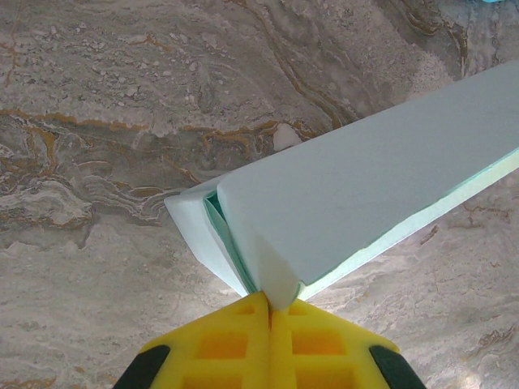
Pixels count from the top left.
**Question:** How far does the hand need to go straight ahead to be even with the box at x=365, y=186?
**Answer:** 7 mm

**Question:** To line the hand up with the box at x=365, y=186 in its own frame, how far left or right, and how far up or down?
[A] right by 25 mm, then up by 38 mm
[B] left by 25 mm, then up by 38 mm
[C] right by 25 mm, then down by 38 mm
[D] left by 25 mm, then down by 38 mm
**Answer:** A

